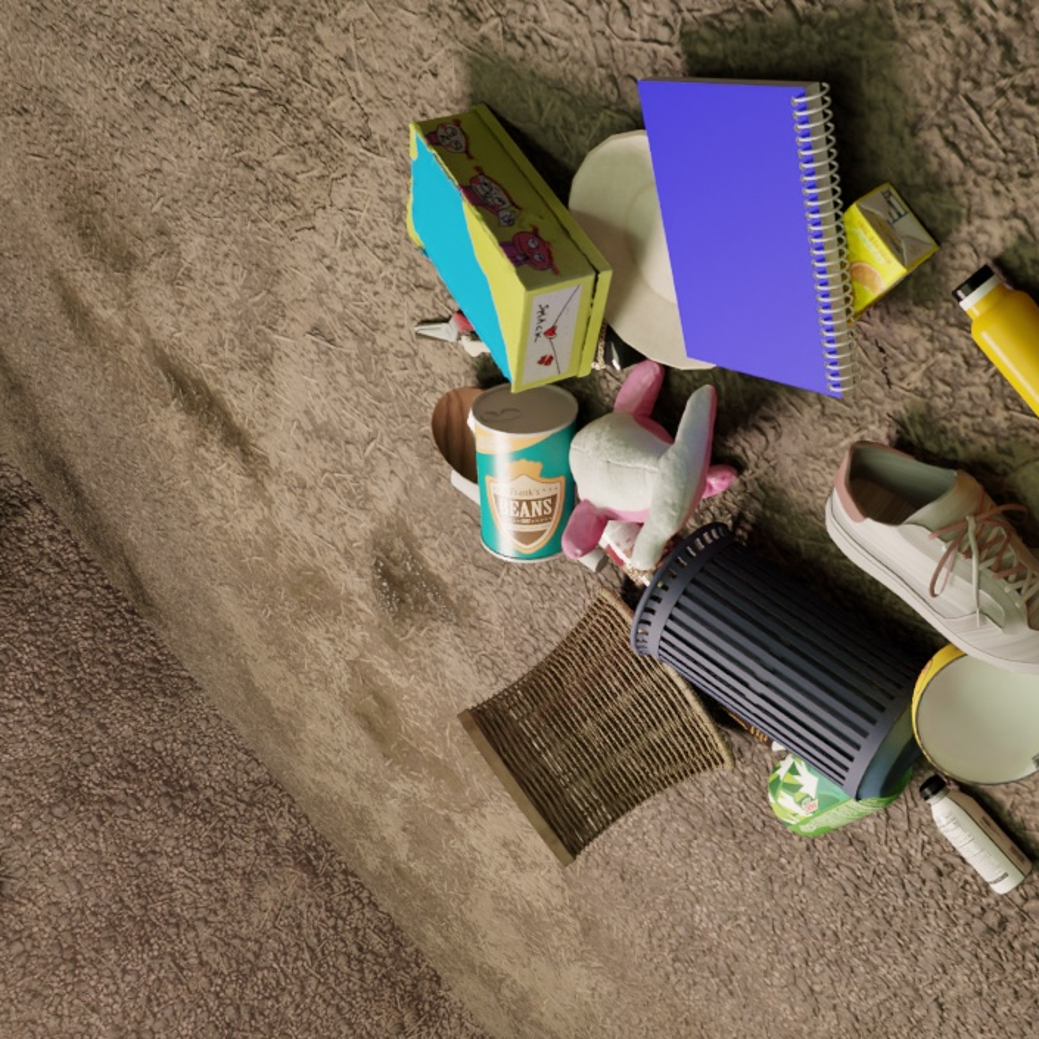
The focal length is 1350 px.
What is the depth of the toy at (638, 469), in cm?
115.8
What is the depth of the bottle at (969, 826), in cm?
120.2
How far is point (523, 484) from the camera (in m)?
1.250
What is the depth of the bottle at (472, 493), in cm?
141.2
